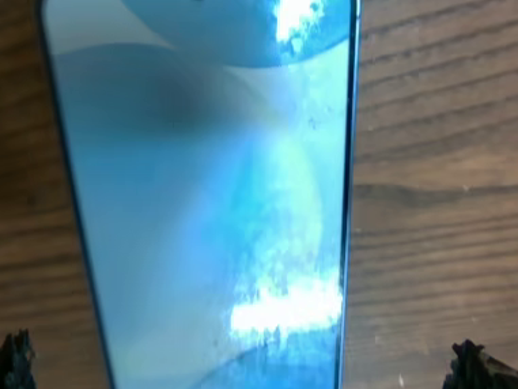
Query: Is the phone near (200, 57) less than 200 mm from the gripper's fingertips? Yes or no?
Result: Yes.
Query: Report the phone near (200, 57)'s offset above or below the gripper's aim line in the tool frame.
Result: 59 mm up.
